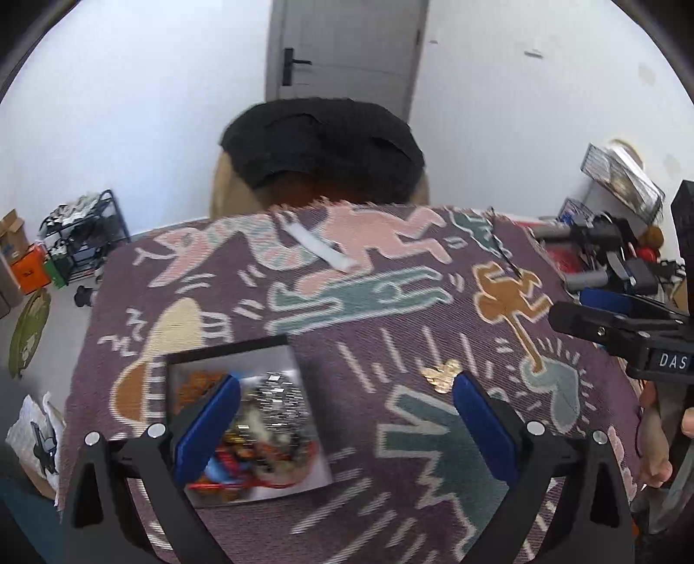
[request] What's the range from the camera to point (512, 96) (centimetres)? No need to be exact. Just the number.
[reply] 69
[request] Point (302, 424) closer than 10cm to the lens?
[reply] nope
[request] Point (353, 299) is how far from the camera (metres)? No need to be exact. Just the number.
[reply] 0.30
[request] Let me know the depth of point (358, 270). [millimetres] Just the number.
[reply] 340
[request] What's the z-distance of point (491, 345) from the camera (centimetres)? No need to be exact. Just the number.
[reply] 28
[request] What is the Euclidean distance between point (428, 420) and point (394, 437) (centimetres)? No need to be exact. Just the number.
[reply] 4
